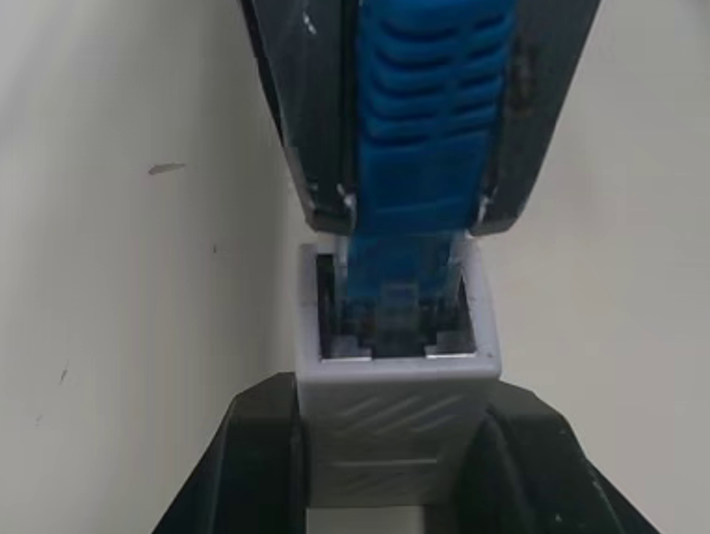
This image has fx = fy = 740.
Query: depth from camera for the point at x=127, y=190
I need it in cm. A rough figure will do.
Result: around 13 cm
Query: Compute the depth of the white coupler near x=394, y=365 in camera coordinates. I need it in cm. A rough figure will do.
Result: around 7 cm
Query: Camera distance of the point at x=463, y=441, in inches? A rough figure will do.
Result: around 3 in
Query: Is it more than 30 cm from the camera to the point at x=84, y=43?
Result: no
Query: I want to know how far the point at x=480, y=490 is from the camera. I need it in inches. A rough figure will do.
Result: around 3 in
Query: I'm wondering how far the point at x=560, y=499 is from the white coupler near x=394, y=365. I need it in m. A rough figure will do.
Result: around 0.02 m
